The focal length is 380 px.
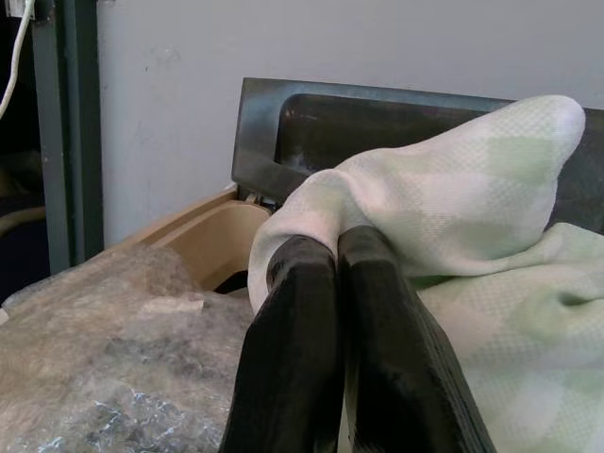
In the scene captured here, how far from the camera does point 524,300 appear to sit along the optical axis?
8.3cm

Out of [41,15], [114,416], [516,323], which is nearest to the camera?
[516,323]

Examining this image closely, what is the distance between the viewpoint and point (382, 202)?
95 millimetres

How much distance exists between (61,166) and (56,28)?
236 mm

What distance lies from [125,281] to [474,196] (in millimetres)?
223

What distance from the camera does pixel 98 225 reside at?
2.576 ft

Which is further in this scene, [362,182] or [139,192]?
[139,192]

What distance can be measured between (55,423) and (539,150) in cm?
18.8

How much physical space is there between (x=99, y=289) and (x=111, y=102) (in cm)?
59.3

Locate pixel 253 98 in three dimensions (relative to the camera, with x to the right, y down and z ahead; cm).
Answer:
(-6.1, -15.2, 46.5)

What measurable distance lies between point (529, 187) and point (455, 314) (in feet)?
0.109

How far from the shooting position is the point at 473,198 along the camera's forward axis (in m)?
0.087

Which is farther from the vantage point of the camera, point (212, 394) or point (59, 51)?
point (59, 51)

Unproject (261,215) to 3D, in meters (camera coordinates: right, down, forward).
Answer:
(-0.050, -0.009, 0.464)

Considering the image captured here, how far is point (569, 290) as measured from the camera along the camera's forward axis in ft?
0.274

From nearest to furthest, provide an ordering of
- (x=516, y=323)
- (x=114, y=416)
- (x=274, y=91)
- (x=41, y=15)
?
1. (x=516, y=323)
2. (x=114, y=416)
3. (x=274, y=91)
4. (x=41, y=15)

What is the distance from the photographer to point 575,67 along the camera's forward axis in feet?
1.405

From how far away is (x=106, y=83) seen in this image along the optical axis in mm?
695

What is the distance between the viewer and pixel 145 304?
21.0 centimetres

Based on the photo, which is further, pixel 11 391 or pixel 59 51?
pixel 59 51

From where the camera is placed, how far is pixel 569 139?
0.268 ft

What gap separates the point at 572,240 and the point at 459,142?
37 mm

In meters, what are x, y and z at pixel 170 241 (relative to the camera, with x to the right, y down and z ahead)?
(-0.134, 0.018, 0.382)
